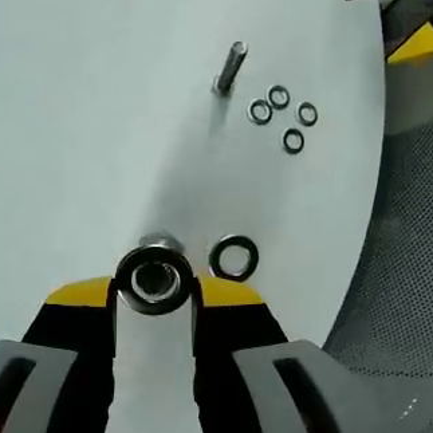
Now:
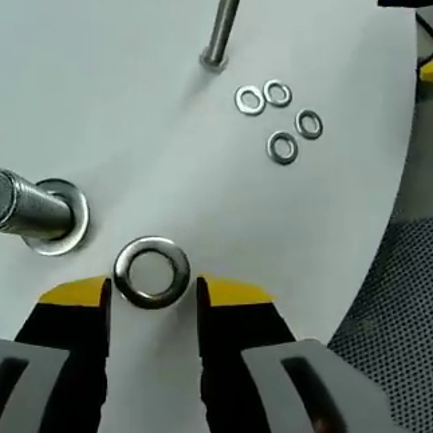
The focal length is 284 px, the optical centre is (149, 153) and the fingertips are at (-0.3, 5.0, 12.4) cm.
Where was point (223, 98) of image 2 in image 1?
[238, 116]
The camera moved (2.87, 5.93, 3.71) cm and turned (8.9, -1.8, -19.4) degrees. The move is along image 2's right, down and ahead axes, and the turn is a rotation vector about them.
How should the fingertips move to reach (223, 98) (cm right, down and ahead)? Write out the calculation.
Match in image 1: (238, 116)
Lens distortion: small
Corrected for the turn = (238, 116) rotated by (-8.9, 1.8, 19.4) degrees = (248, 193)
Disparity in y = 193 − 98 = 95 px
Pixels from centre = 193 − 153 = 40 px
Depth = (focal length × move down − pixels from centre × move ahead) / disparity = (284 × 5.93 − 40 × 3.71) / 95 = (1684.12 − 148.4) / 95 = 1535.72 / 95 = 16.2 cm
Right of the camera = (x − centre x) × depth / focal length = (223 − 149) × 16.2 / 284 = 4.2 cm
Down from the camera = (y − centre y) × depth / focal length = (98 − 153) × 16.2 / 284 = -3.1 cm
From the fingertips = (right, down, depth) − fingertips = (4.2, -3.1, 16.2) − (-0.3, 5.0, 12.4) = (4.5, -8.1, 3.8) cm
If I closed now, would that point be between the fingertips? no
